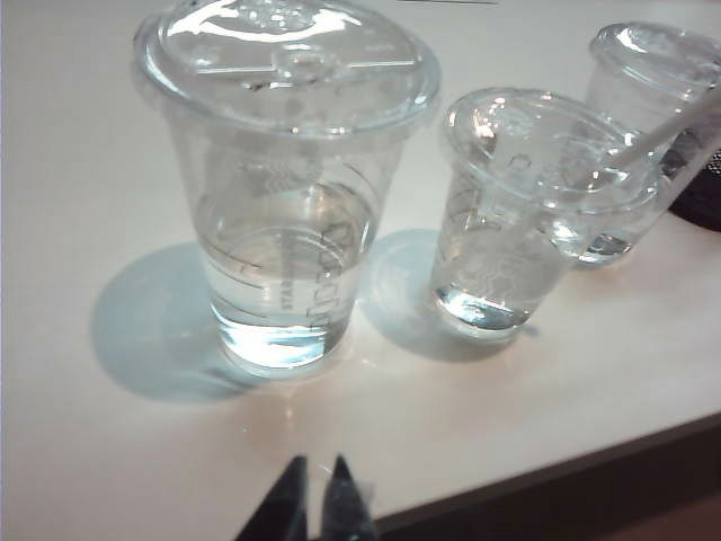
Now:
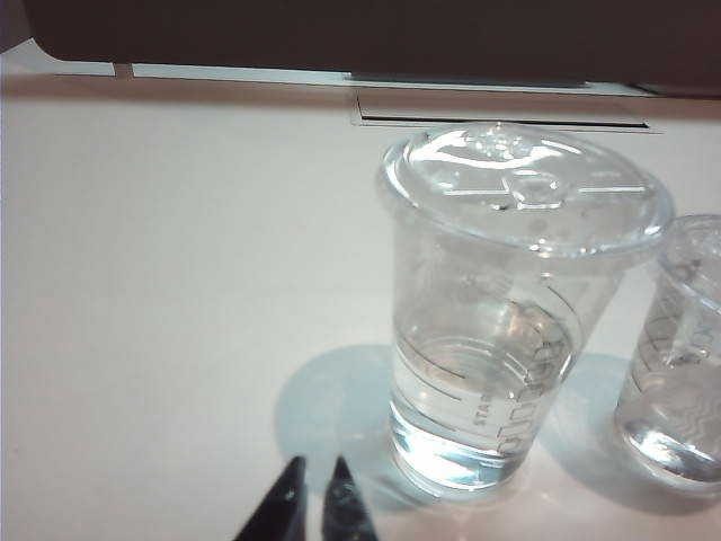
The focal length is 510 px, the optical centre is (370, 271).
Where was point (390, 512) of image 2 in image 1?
[219, 399]
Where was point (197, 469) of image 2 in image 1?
[6, 391]
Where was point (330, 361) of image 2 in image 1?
[152, 263]
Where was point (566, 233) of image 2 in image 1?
[323, 112]
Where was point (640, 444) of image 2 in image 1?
[448, 305]
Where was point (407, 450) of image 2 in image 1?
[231, 342]
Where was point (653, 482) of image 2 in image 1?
[458, 336]
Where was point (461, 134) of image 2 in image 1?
[234, 2]
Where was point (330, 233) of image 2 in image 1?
[147, 123]
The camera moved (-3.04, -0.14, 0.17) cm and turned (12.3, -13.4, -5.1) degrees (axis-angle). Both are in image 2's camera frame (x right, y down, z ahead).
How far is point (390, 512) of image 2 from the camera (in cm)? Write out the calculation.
Same point in image 1: (219, 399)
Lens distortion: small
With the camera's turn undone = (219, 399) rotated by (-12.3, 13.4, 5.1) degrees = (320, 506)
Disparity in x = 320 − 390 = -70 px
Pixels from centre = 320 − 370 = -50 px
Depth = (focal length × move right − pixels from centre × move ahead) / disparity = (510 × (-3.04) − (-50) × 0.17) / (-70) = (-1550.4 − (-8.5)) / (-70) = -1541.9 / (-70) = 22.0 cm
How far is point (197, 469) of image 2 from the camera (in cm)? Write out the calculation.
Same point in image 1: (6, 391)
Lens distortion: small
With the camera's turn undone = (6, 391) rotated by (-12.3, 13.4, 5.1) degrees = (134, 464)
Disparity in x = 134 − 197 = -63 px
Pixels from centre = 134 − 370 = -236 px
Depth = (focal length × move right − pixels from centre × move ahead) / disparity = (510 × (-3.04) − (-236) × 0.17) / (-63) = (-1550.4 − (-40.12)) / (-63) = -1510.28 / (-63) = 24.0 cm
